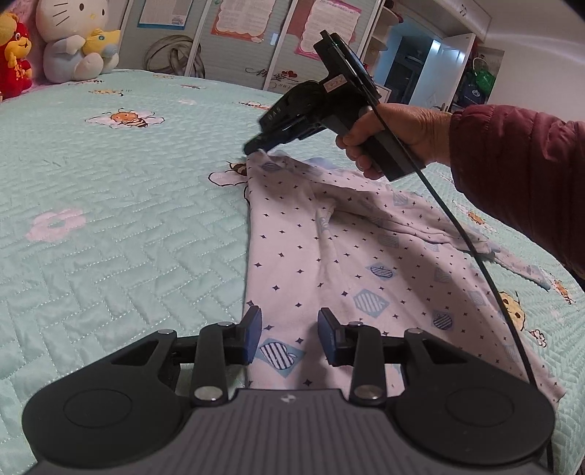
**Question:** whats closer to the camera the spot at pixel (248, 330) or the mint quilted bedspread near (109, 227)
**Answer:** the spot at pixel (248, 330)

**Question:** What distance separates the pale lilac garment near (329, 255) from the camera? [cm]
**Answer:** 22.1 centimeters

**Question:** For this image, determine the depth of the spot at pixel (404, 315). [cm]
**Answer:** 19.2 centimeters

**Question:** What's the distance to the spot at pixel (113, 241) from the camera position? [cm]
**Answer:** 16.6 centimeters

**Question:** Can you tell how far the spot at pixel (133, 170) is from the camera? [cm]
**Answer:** 25.1 centimeters

